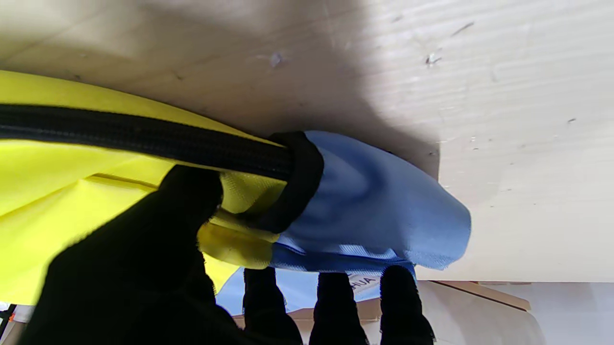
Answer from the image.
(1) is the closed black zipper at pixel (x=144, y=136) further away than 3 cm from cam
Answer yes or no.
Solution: Yes
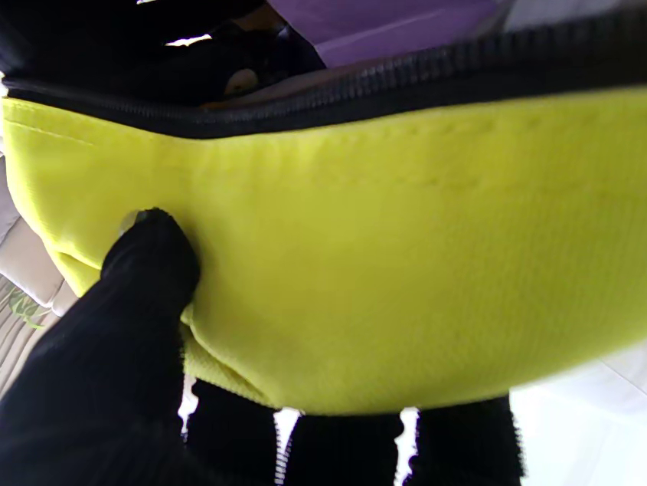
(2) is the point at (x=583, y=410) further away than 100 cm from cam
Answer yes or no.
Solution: No
